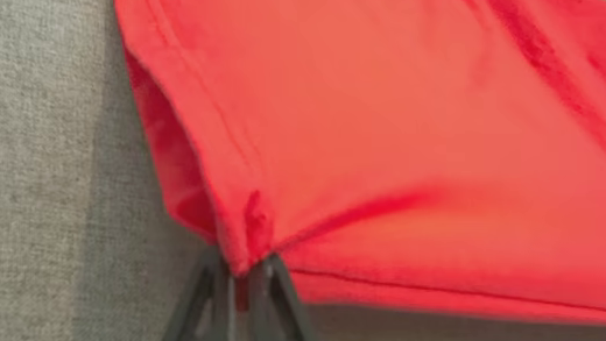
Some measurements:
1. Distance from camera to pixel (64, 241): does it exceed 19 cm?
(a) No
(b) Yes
a
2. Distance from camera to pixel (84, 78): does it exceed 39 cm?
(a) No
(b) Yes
a
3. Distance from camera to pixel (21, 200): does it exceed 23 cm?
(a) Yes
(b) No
b
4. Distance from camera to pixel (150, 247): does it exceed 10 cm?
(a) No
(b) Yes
b
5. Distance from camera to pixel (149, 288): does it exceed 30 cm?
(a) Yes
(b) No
b
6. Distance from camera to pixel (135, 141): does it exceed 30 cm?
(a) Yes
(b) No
b
